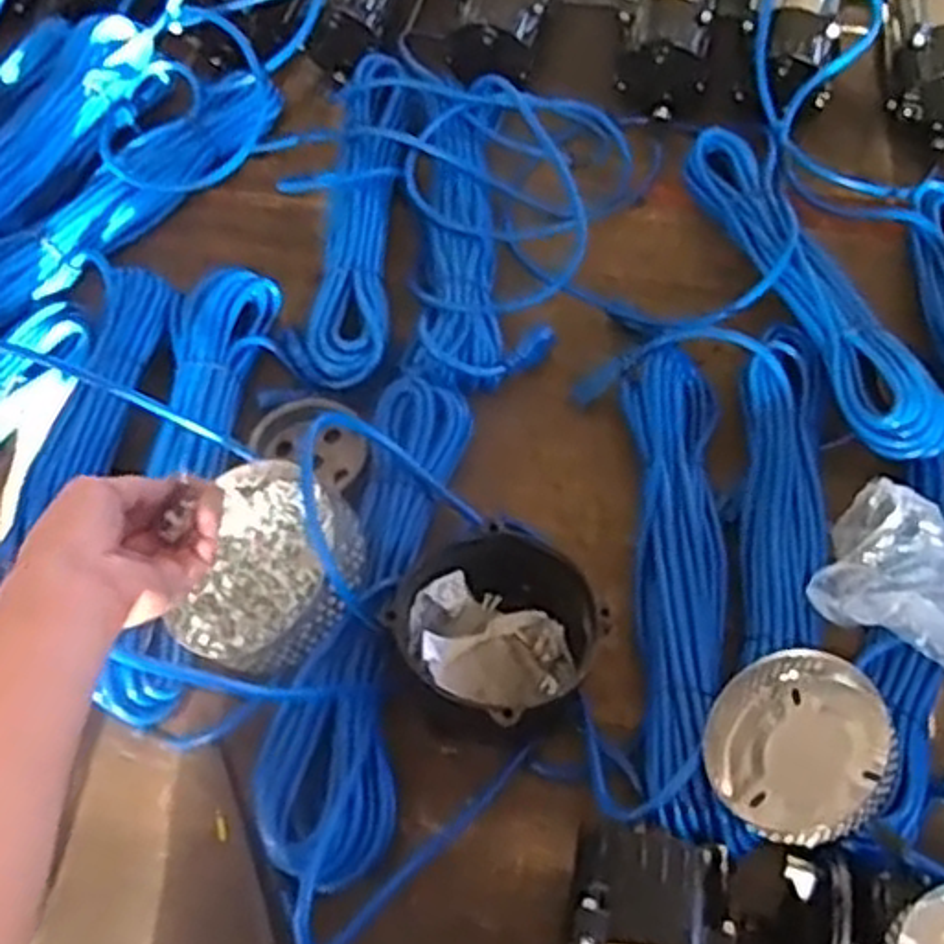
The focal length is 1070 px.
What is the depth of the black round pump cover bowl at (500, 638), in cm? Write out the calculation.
Edges: (388, 622), (608, 622)
Real size ≈ 14.3 cm
Size in the image = 608 − 388 = 220 px
Distance from the camera = focal length × real size ÷ size in the image = 1070 × 14.3 ÷ 220 = 69.5 cm
